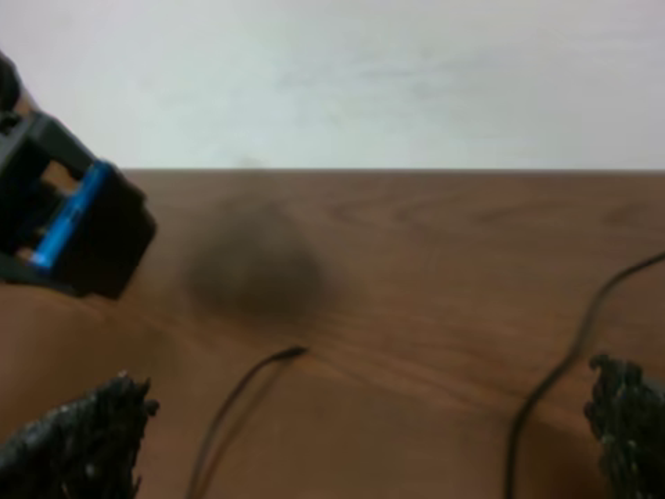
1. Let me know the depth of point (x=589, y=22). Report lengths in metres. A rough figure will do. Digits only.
0.43
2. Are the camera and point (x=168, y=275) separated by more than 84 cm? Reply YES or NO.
NO
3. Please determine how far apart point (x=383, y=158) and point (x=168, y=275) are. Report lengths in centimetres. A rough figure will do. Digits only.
33
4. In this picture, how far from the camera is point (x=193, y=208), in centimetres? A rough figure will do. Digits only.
74
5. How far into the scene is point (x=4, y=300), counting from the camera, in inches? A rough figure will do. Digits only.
27
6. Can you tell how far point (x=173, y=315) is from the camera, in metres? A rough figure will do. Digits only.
0.54
